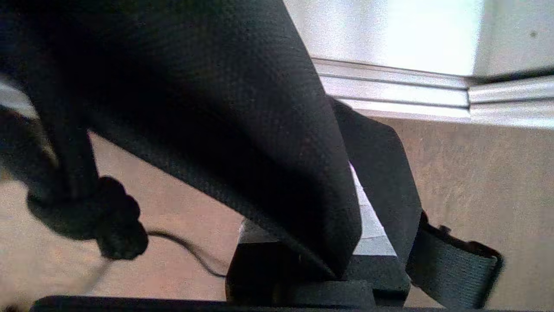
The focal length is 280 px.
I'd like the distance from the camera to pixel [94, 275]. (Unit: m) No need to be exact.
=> Roughly 0.54 meters
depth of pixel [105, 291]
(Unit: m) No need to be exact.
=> Roughly 0.55 meters
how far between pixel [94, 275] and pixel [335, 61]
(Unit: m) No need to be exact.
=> Roughly 0.64 meters
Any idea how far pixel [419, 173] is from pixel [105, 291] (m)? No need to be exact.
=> Roughly 0.78 meters
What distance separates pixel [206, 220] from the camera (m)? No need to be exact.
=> Roughly 0.59 meters
